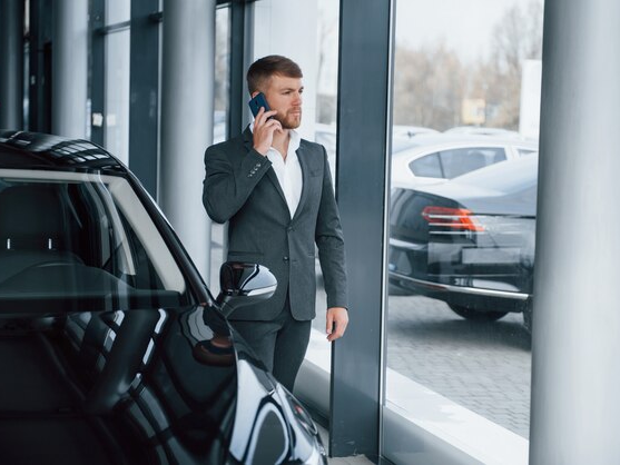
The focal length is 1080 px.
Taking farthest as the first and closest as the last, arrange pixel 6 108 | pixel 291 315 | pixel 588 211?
pixel 6 108
pixel 291 315
pixel 588 211

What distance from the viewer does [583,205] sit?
2962mm

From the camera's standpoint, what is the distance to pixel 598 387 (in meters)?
3.00

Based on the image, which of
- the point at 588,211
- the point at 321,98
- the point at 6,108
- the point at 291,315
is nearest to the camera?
the point at 588,211

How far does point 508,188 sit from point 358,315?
118 centimetres

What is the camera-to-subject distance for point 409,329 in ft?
16.3

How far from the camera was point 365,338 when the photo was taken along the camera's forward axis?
16.3 feet

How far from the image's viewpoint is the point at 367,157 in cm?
491

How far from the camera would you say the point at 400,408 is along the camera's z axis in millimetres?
5008

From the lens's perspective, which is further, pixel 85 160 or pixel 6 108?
pixel 6 108

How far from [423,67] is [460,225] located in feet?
2.51

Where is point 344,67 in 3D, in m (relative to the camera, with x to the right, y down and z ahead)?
(0.15, -0.73, 4.81)

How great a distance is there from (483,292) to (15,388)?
2255 millimetres

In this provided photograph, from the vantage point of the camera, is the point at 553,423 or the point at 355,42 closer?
the point at 553,423

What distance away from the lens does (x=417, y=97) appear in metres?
4.79

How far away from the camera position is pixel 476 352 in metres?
4.38

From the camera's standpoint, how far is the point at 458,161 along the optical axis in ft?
14.5

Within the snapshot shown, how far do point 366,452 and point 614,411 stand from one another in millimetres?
2160

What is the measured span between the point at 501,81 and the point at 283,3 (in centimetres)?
306

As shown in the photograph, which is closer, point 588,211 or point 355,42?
point 588,211

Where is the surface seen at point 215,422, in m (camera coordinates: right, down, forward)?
(-0.21, 0.41, 2.35)

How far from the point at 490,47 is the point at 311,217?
3.57 ft

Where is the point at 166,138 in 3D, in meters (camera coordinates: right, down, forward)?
(-0.93, -0.61, 6.98)
